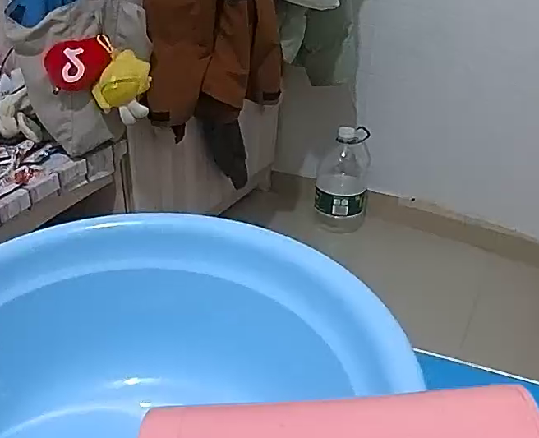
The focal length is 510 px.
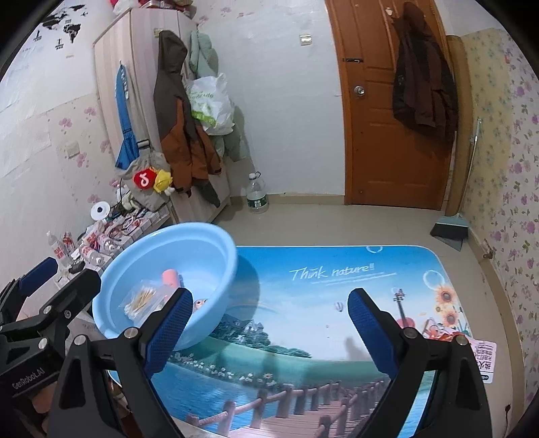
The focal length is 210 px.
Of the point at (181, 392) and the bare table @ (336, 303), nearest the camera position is the point at (181, 392).
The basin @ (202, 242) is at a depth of 35.9cm.
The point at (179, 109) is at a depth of 80.9cm.
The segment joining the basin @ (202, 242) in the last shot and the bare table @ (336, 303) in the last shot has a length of 25.2cm.
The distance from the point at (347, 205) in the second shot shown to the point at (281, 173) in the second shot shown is 59.0cm.
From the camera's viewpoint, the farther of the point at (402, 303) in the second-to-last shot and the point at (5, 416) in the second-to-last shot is the point at (402, 303) in the second-to-last shot.
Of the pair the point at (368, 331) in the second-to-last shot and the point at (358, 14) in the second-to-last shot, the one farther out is the point at (358, 14) in the second-to-last shot.
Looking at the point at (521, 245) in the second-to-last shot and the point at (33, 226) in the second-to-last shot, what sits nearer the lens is the point at (33, 226) in the second-to-last shot.
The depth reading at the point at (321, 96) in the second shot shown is 116.6cm.
